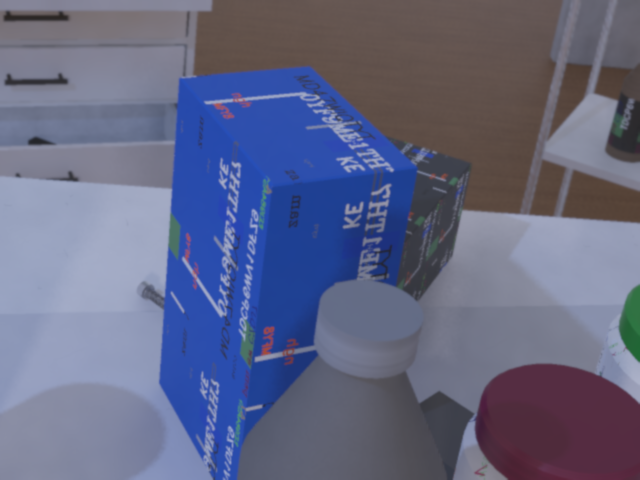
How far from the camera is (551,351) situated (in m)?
0.678

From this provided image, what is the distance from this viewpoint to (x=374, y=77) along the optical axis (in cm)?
321.9

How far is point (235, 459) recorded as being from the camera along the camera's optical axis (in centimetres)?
52.5

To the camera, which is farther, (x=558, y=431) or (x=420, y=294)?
(x=420, y=294)

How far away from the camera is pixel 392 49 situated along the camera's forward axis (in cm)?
340.6

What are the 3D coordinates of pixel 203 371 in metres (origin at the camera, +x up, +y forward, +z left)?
(-0.060, 0.546, 0.053)

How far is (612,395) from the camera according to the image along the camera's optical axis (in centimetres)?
44.3

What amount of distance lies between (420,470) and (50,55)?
1.980m

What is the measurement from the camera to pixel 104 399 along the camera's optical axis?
595 millimetres

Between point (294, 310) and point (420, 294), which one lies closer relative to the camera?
point (294, 310)

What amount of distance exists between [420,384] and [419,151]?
156 millimetres

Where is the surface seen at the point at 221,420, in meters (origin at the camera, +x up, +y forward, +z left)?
(-0.081, 0.534, 0.044)

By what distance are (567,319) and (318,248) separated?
0.279 meters

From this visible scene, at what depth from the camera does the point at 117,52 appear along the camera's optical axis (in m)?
2.252

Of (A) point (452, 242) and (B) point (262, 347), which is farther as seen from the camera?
(A) point (452, 242)

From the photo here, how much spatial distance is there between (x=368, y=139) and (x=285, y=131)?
1.35 inches

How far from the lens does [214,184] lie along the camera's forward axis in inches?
19.73
